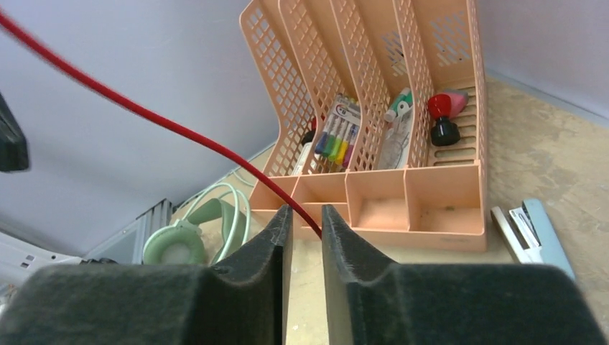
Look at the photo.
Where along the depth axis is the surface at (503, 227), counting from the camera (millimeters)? 348
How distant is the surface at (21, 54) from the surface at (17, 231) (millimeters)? 430
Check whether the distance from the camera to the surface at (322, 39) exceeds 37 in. Nope
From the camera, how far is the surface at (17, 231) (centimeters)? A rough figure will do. 72
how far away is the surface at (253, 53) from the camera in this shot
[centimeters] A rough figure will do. 52
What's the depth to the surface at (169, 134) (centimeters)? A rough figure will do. 70
